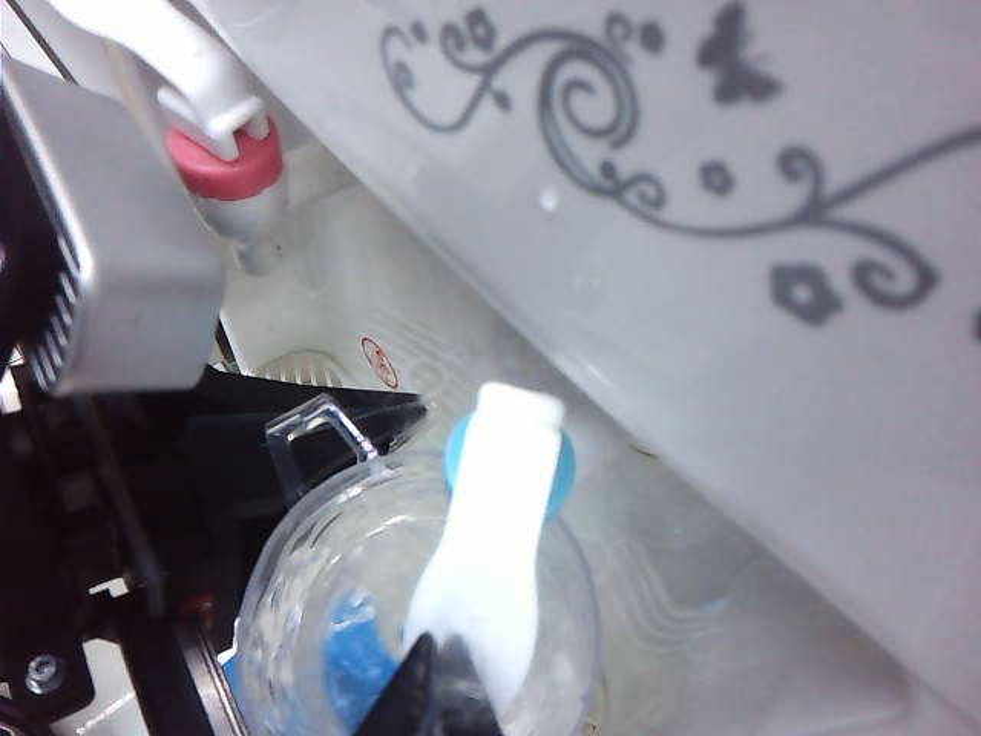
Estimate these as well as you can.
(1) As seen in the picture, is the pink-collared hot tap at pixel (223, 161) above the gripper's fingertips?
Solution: Yes.
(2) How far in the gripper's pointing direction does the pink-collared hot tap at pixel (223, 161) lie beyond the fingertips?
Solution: 0.097 m.
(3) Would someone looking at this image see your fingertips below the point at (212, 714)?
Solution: No.
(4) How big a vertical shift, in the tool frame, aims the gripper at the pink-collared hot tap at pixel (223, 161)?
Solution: Up: 0.038 m.
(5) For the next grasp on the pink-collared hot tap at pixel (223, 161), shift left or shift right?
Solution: Left.
